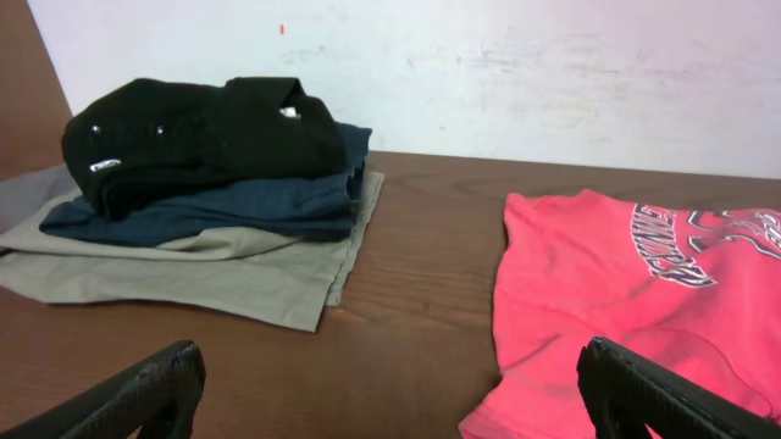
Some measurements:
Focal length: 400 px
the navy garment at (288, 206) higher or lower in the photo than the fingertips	Higher.
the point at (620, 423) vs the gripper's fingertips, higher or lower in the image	Lower.
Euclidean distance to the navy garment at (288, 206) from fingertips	27 cm.
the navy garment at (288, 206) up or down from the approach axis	Down.
